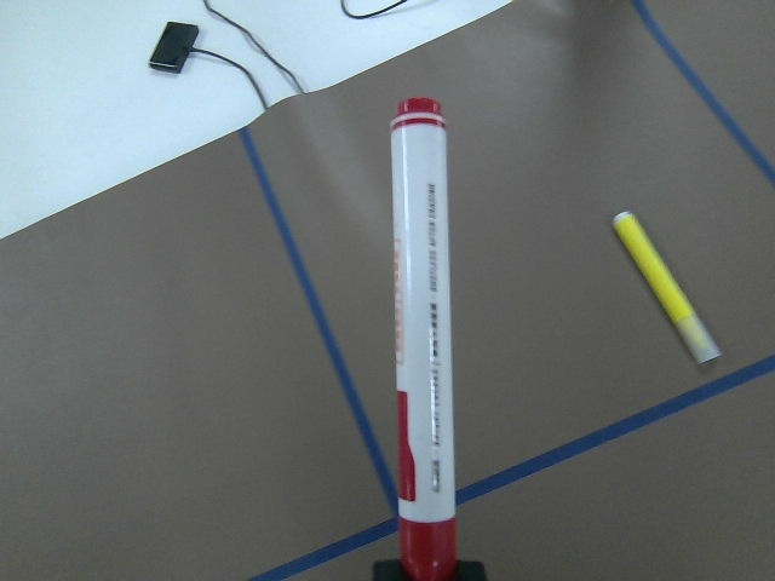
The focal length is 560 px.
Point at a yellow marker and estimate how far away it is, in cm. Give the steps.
Position in the image: (676, 305)
Opposite edges: (619, 215), (710, 359)
Span in pixels = √((710 - 619)² + (359 - 215)²) = 170 px
True span ≈ 13.1 cm
Distance = focal length × true span / span in pixels = 560 × 13.1 / 170 = 43.2 cm
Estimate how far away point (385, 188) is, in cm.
51.5
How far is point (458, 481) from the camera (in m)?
0.435
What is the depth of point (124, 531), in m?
0.475
